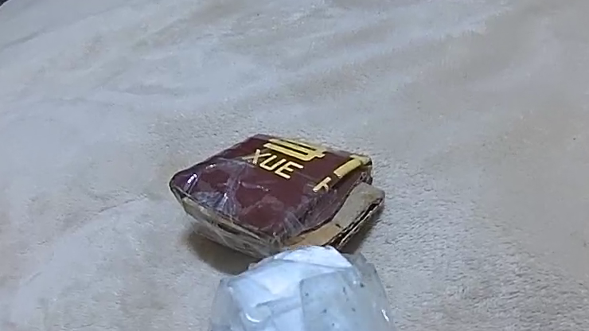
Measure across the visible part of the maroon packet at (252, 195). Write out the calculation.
Actual size ≈ 6.6 cm
Edges: (182, 204), (371, 182)
Size in the image = √((371 - 182)² + (204 - 182)²) = 190 px
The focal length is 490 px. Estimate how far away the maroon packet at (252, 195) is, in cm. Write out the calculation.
Distance = focal length × actual size / size in the image = 490 × 6.6 / 190 = 17.0 cm
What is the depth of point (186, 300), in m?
0.164
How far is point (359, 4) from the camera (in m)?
0.300
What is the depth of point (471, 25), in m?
0.260
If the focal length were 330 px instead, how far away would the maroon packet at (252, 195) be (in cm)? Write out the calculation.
Distance = focal length × actual size / size in the image = 330 × 6.6 / 190 = 11.5 cm
